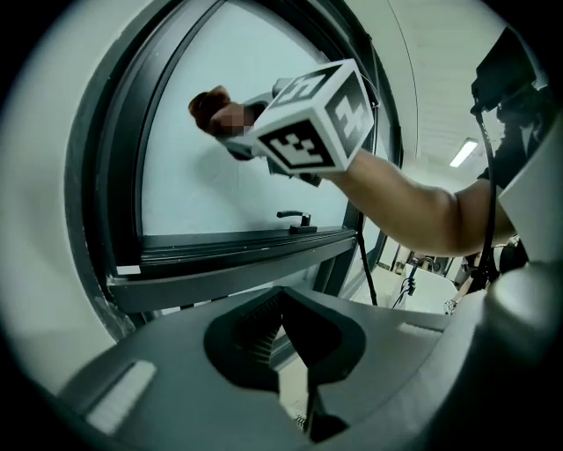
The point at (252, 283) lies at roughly 28.8 centimeters from the camera.
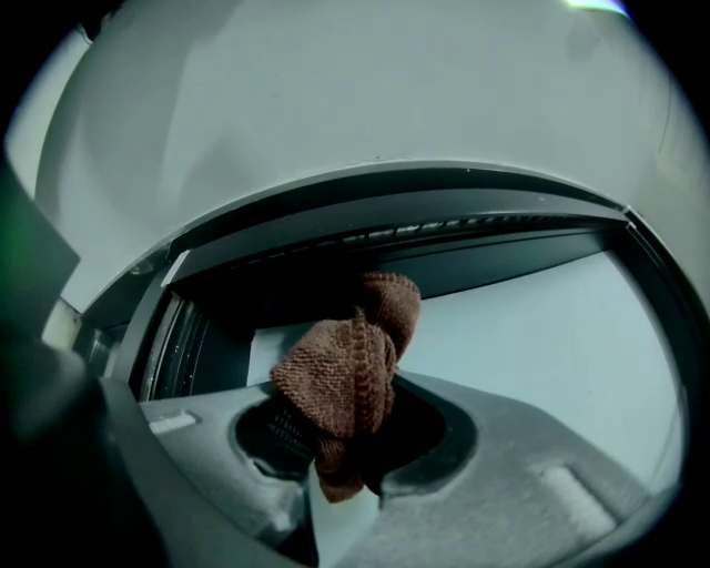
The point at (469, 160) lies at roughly 13.3 centimeters from the camera.
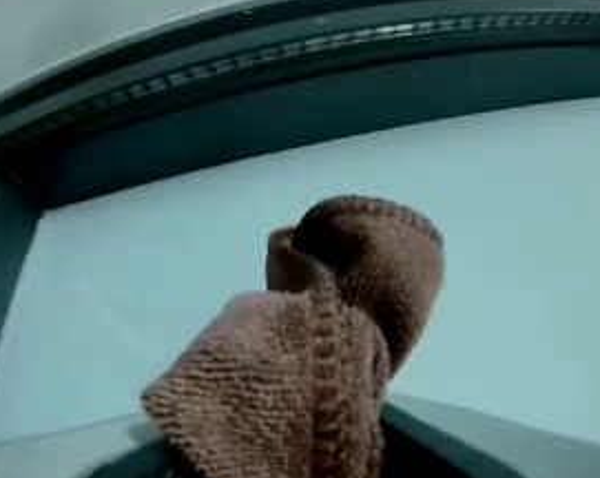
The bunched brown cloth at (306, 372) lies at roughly 6.4 centimeters from the camera.
